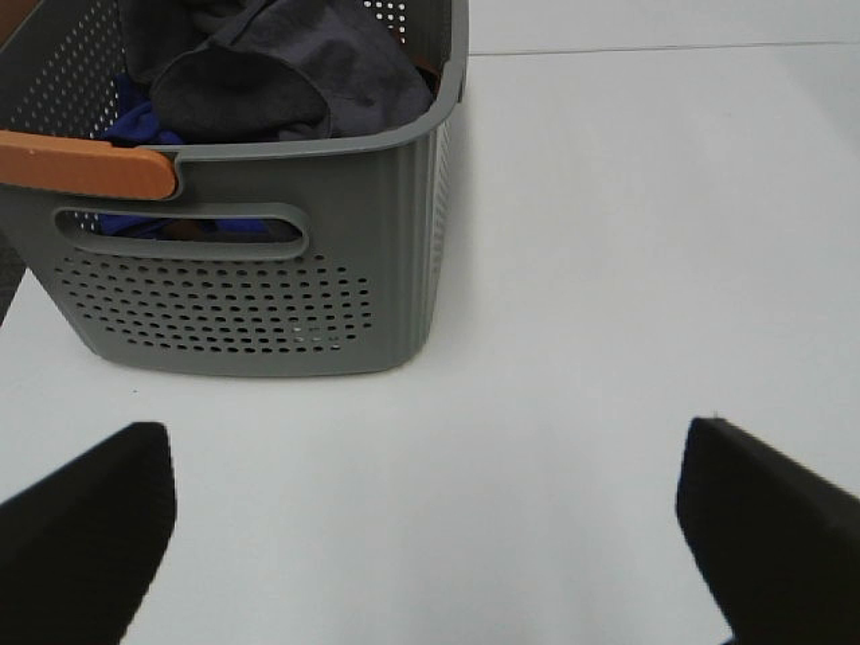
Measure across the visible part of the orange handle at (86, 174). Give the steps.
True size ≈ 2.5 cm
Edge pixels: (84, 194), (90, 139)
Size in pixels = sqrt((90 - 84)^2 + (194 - 139)^2) = 55 px
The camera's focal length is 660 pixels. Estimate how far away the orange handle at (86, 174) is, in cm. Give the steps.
Distance = focal length * true size / size in pixels = 660 * 2.5 / 55 = 30.0 cm
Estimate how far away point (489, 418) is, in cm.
41.4
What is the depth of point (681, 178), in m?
0.573
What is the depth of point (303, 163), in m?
0.287
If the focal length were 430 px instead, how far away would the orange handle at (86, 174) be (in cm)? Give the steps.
Distance = focal length * true size / size in pixels = 430 * 2.5 / 55 = 19.5 cm
